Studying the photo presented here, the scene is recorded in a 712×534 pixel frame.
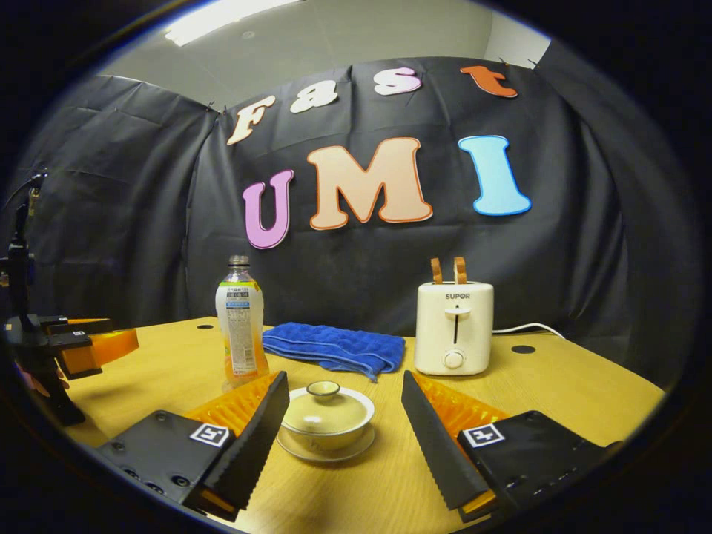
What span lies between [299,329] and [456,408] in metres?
0.492

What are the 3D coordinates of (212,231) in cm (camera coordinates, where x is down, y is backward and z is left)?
(-17.3, -87.5, 60.7)

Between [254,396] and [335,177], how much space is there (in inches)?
30.44

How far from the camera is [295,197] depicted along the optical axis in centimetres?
80.1

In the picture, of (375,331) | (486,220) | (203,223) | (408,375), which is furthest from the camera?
(203,223)

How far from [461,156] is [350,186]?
38.3cm

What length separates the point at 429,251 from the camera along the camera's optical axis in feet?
2.203

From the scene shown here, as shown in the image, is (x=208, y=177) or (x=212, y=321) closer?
(x=212, y=321)

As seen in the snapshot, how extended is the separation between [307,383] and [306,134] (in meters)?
0.944

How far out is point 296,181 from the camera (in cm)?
80.4

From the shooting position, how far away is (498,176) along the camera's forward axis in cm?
57.6

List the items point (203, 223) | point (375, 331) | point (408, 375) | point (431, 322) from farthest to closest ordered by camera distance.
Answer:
point (203, 223) → point (375, 331) → point (431, 322) → point (408, 375)

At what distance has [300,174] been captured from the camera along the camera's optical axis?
79.9 cm

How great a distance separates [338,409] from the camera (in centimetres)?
16.3

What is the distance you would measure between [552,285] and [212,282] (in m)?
1.186

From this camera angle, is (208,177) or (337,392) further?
(208,177)

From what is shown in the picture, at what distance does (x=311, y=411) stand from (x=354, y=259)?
0.601m

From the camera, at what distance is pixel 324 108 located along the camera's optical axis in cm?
80.9

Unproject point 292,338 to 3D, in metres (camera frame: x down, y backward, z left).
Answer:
(0.180, -0.496, 0.140)

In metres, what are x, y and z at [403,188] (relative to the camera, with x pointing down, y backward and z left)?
(-0.277, -0.692, -0.148)

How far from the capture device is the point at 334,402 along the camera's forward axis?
0.561ft

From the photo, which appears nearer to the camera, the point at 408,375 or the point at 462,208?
the point at 408,375

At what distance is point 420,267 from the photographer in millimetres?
683
